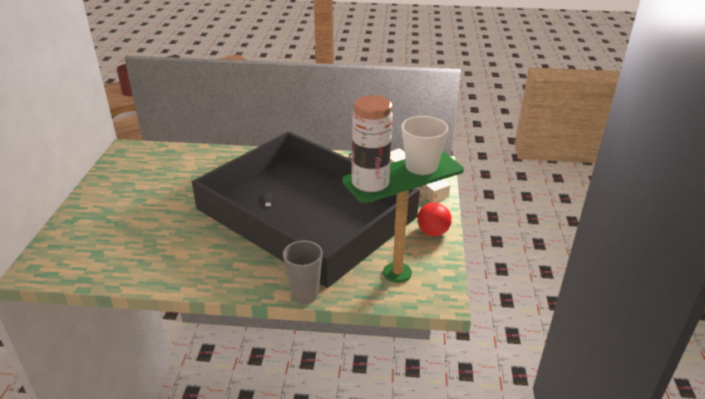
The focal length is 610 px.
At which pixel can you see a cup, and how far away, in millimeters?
(303, 274), 1081 millimeters

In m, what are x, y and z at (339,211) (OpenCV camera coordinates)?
(-0.029, 0.027, 1.368)

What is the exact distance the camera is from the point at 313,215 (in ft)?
4.445

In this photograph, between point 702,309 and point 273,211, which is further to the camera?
point 273,211

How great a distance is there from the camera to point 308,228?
131.8cm

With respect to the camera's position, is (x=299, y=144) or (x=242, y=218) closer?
(x=242, y=218)

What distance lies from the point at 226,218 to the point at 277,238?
0.160 m

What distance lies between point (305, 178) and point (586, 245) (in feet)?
2.483

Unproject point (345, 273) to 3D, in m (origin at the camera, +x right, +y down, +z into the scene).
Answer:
(-0.014, 0.147, 1.201)

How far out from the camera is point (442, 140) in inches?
40.40

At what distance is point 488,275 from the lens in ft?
8.362

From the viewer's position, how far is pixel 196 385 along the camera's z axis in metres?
2.085

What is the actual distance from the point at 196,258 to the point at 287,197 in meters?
0.270

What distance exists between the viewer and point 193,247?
4.157 feet

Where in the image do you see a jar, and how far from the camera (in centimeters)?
(372,143), 95.7 centimeters

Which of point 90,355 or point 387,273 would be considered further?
point 90,355

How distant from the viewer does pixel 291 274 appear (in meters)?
1.091

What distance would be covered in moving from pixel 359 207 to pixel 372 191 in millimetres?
372

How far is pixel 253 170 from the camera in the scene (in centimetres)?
146.6
